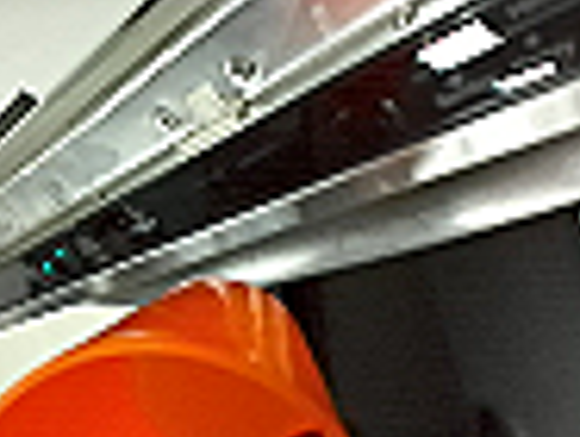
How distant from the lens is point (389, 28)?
20.9 centimetres

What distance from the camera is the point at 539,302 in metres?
0.501

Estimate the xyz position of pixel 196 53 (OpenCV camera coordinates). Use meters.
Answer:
(-0.042, -0.074, 0.248)

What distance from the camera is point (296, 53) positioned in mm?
232

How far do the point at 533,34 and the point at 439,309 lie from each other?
15.08 inches

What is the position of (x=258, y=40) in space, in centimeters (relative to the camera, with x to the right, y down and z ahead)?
(-1.3, -7.5, 23.4)

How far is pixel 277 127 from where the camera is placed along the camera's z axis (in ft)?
0.835

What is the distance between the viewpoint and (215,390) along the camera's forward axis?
0.140 metres

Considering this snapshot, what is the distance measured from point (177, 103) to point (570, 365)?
0.399 m

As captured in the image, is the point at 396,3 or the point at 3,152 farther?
the point at 3,152

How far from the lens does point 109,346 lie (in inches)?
4.27

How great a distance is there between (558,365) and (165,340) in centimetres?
46.8

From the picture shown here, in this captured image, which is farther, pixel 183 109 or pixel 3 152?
pixel 3 152

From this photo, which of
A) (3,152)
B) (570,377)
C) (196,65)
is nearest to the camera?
(196,65)

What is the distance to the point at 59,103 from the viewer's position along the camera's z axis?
12.86 inches

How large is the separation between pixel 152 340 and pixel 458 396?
1.608ft

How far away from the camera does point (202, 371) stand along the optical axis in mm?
134
